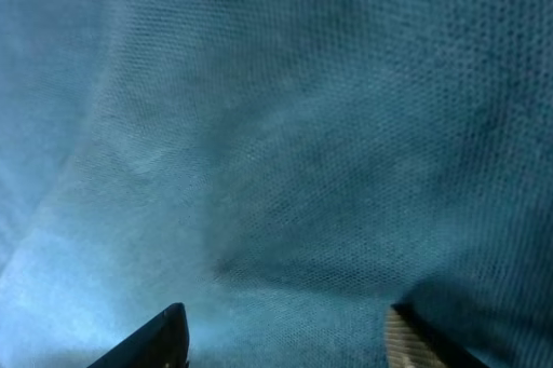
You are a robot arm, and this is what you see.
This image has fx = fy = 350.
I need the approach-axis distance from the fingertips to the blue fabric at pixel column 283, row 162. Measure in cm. Only counting the approach direction, the blue fabric at pixel column 283, row 162 is forward of the fingertip plane by 1.7 cm.
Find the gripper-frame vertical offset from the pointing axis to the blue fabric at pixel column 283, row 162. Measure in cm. The TCP, moving up or down in the tool frame to center on the blue fabric at pixel column 283, row 162, needs to go 3.9 cm up.
